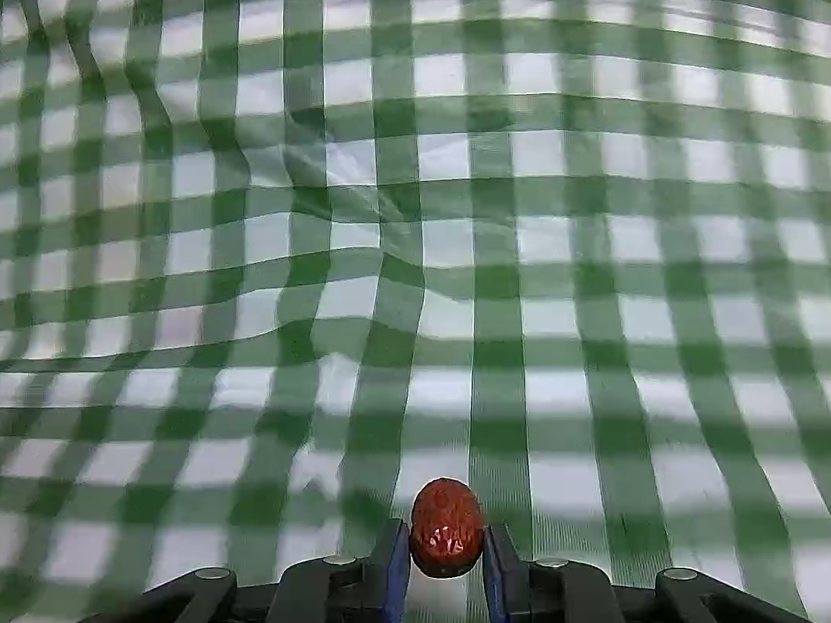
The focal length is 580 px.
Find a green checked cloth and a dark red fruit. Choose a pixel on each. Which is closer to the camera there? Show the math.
Green checked cloth: at (661, 214), depth ≈ 34.5 cm
Dark red fruit: at (445, 537), depth ≈ 12.7 cm
Compare the depths: 12.7 < 34.5
Answer: dark red fruit
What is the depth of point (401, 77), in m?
0.344
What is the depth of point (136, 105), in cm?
34.5
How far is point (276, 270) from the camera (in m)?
0.357
